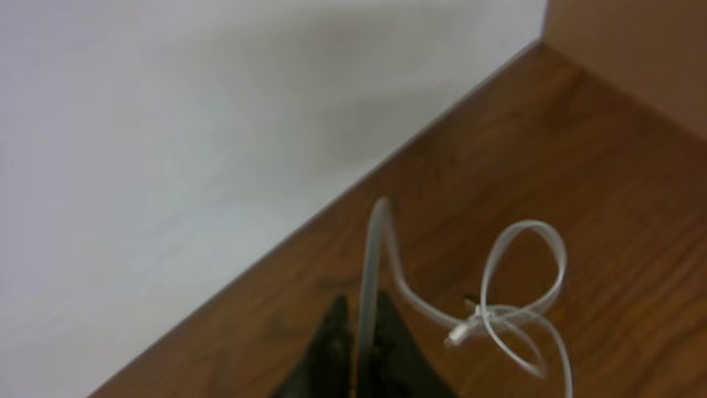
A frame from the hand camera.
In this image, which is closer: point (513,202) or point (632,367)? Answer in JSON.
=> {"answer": "point (632,367)"}
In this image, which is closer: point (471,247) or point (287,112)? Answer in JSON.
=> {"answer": "point (287,112)"}
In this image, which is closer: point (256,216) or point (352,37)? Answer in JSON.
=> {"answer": "point (352,37)"}
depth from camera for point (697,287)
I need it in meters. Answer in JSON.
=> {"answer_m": 0.299}
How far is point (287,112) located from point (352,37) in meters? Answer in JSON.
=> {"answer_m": 0.078}
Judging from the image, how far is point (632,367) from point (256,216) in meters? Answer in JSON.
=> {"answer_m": 0.357}
